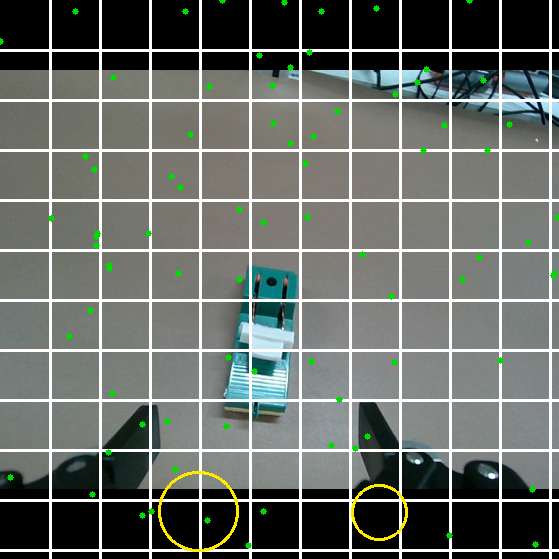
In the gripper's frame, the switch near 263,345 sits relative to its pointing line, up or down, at 0.015 metres up.
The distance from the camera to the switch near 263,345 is 0.228 metres.
